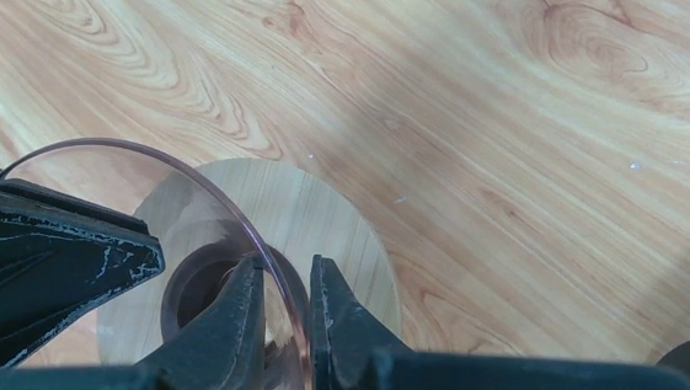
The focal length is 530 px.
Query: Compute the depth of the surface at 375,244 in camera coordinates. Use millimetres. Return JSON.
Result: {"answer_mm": 182}
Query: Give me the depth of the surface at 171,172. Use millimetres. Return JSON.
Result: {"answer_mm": 197}
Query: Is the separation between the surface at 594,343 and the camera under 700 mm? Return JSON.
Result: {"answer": true}
